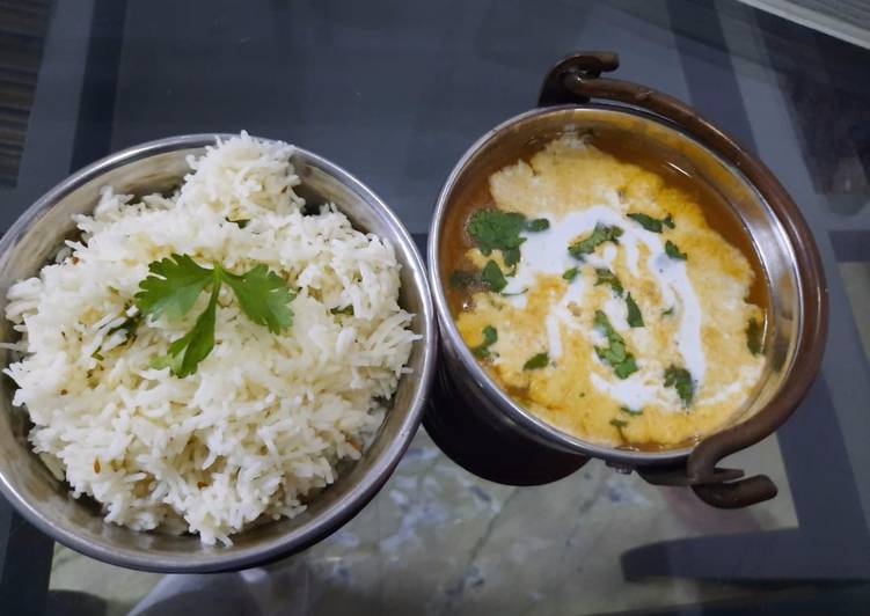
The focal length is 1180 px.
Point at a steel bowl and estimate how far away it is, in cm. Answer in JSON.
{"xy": [751, 206], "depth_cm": 42.4}
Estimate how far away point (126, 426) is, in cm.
34.4
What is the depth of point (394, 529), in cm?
43.1
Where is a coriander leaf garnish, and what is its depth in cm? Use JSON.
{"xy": [184, 292], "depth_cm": 35.1}
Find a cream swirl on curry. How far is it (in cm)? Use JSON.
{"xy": [607, 299], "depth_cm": 40.7}
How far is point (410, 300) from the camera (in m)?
0.384
